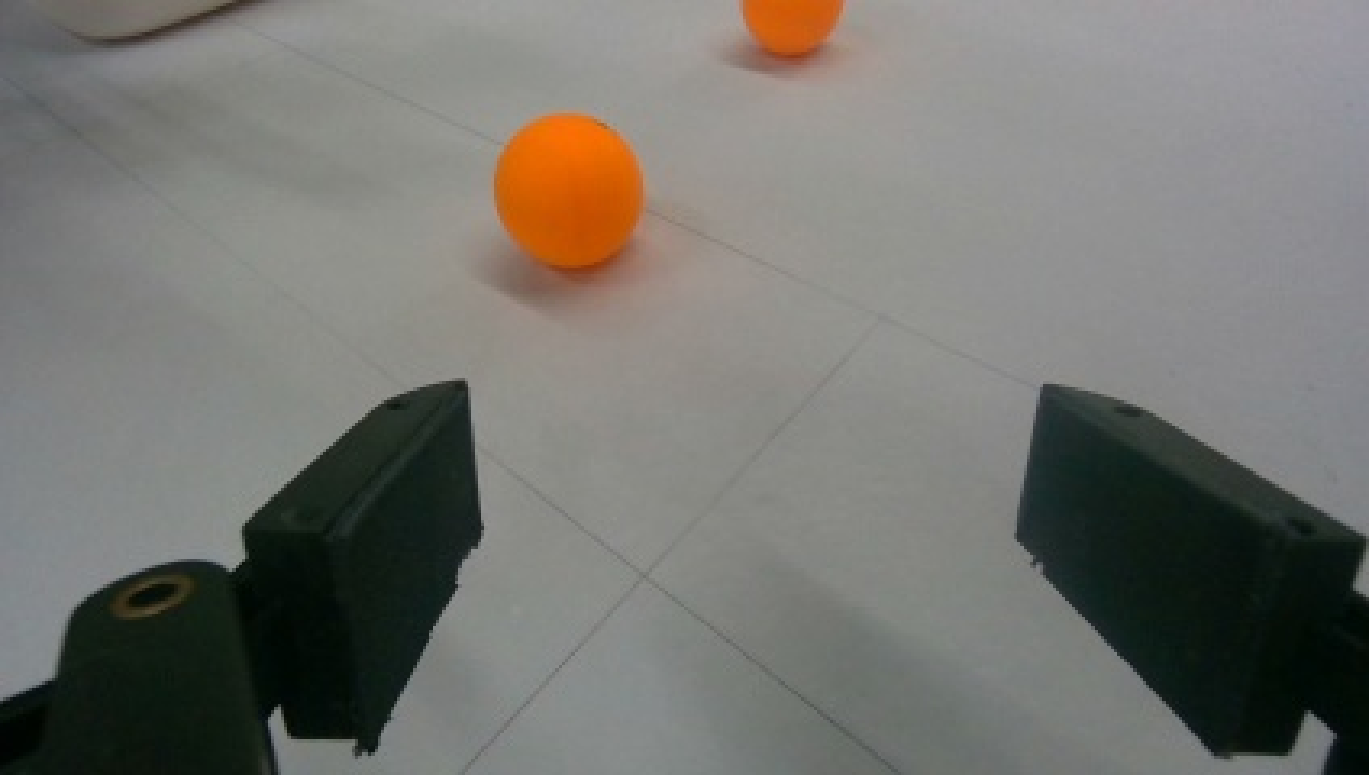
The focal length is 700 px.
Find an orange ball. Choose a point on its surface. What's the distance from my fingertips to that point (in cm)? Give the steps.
Where the fingertips would meet: at (738, 428), depth ≈ 11.2 cm
Orange ball: at (566, 172), depth ≈ 17.5 cm
Forward = object depth − fingertip depth = 17.5 − 11.2 = 6.3 cm
Right of the fingertips ≈ -3.8 cm
Down from the fingertips ≈ -6.0 cm
Total distance = √(forward² + right² + down²) = √(6.3² + (-3.8)² + (-6.0)²) = 9.5 cm
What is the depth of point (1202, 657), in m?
0.068
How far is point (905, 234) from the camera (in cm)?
20.6
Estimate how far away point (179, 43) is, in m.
0.326
